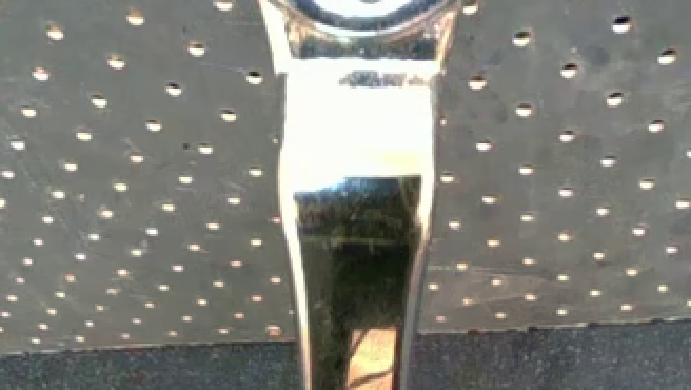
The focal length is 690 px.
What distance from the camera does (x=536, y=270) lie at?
271 mm

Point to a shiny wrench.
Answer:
[354, 171]

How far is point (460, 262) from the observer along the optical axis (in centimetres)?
26.9

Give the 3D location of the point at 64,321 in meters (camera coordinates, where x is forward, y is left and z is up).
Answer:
(0.328, 0.137, -0.062)

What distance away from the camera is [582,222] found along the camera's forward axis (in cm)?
24.6

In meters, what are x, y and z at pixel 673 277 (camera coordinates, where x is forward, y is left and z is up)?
(0.267, -0.128, -0.032)

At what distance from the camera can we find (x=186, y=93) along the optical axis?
0.697 ft

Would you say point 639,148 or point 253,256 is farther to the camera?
point 253,256

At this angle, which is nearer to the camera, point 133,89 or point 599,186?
point 133,89

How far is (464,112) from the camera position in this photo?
0.693ft

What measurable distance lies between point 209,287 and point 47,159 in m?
0.09

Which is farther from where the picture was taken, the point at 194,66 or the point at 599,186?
the point at 599,186

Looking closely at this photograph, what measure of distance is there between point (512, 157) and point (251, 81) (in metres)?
0.09

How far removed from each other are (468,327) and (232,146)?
0.472 ft

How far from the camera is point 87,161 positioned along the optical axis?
0.24 metres

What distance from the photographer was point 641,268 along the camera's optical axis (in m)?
0.27

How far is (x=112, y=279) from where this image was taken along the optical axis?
0.970ft

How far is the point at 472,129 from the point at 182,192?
0.11m
